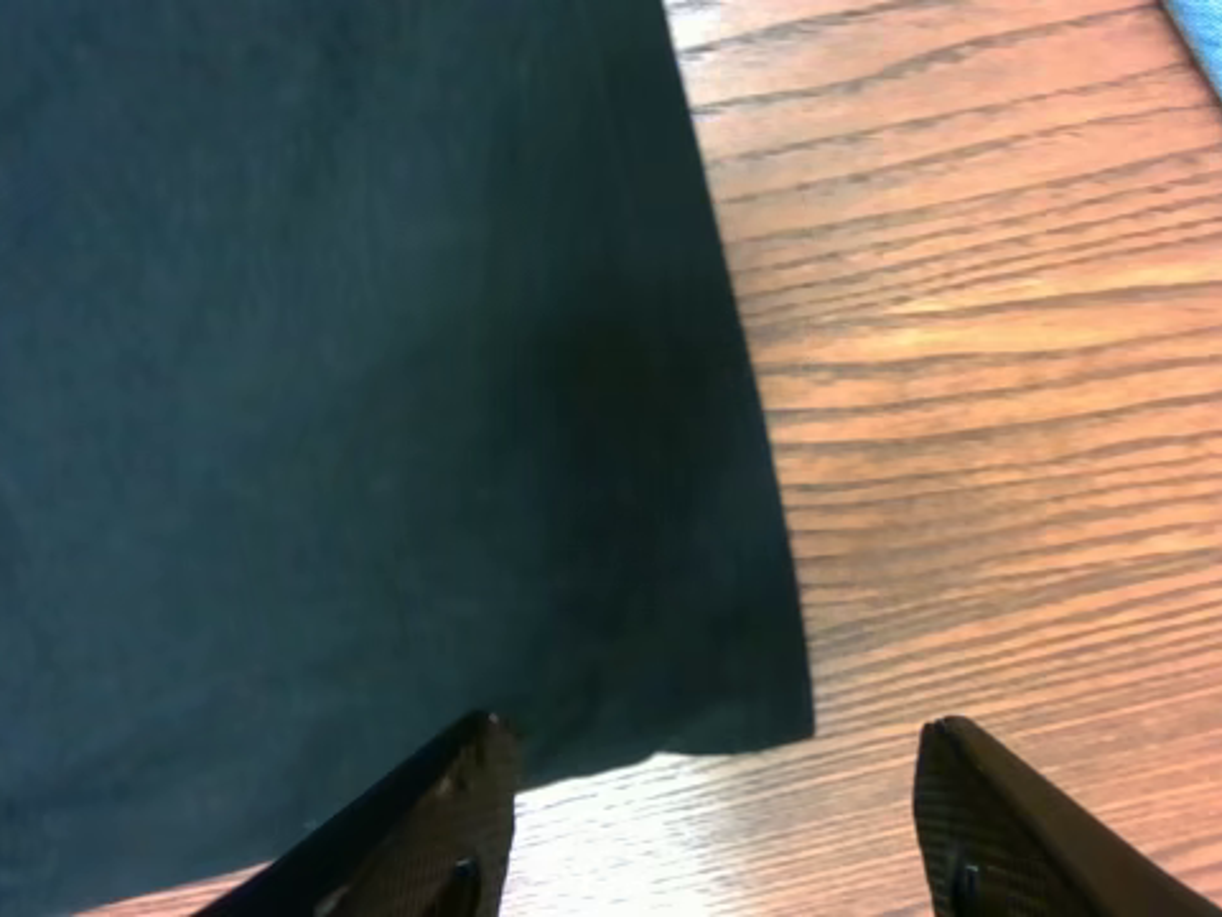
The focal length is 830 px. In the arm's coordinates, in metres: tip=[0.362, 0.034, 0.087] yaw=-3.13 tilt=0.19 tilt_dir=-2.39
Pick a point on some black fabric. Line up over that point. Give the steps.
Black fabric: pixel (344, 495)
Going straight down, the gripper lands at: (655, 488)
Offset right in the picture ~ -0.066 m
Offset up in the picture ~ 0.001 m
Picture right, in the arm's axes = (cos(yaw), sin(yaw)) = (cos(-3.13), sin(-3.13)) = (-1.000, -0.012)
Picture up, in the arm's axes = (-sin(yaw), cos(yaw)) = (0.012, -1.000)
Move = offset right * picture right + offset up * picture up = -0.066 * (-1.000, -0.012) + 0.001 * (0.012, -1.000) = (0.066, 0.000) m
New position = tip + move = (0.362, 0.034) + (0.066, 0.000) = (0.428, 0.034) m
Length of the move = sqrt(0.066**2 + 0.000**2) = 0.066 m
Lined up before moving (within 0.02 m)? 0.066 >= 0.02, so no
